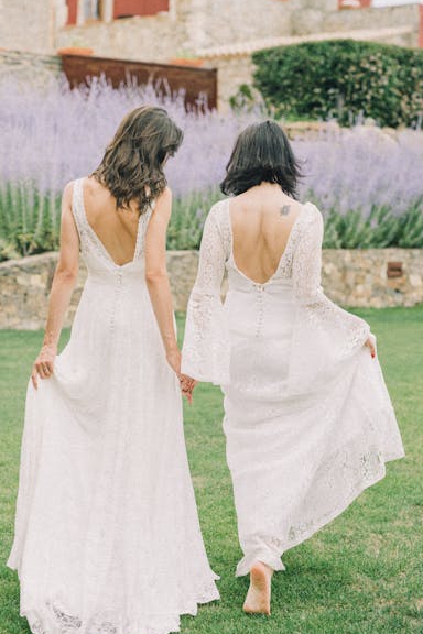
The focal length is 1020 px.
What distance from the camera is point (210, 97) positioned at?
19495mm

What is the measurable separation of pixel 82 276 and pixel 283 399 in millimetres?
6873

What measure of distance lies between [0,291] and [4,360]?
1.52 m

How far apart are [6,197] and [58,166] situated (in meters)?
0.66

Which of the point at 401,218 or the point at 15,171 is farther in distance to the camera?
the point at 401,218

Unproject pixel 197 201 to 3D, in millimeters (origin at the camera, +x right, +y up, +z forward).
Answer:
(-154, 1284, 11291)

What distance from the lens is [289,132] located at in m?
15.4

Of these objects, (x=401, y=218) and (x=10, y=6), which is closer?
(x=401, y=218)

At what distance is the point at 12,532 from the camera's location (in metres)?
4.39

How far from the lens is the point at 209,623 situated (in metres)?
3.54

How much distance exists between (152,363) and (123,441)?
294mm

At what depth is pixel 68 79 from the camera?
728 inches

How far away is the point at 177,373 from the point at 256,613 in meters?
0.89

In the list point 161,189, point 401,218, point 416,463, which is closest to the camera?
point 161,189

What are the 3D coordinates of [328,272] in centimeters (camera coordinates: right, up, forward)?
(136, 52, 1180)

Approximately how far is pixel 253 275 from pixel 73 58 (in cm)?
1573

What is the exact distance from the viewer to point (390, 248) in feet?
40.8

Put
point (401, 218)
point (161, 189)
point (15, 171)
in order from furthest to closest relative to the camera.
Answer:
point (401, 218), point (15, 171), point (161, 189)

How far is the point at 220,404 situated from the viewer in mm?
7060

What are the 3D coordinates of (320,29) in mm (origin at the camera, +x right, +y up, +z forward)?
(3061, 8124, 28408)

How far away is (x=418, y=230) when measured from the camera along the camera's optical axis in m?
12.9

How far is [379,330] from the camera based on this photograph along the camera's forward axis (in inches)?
404
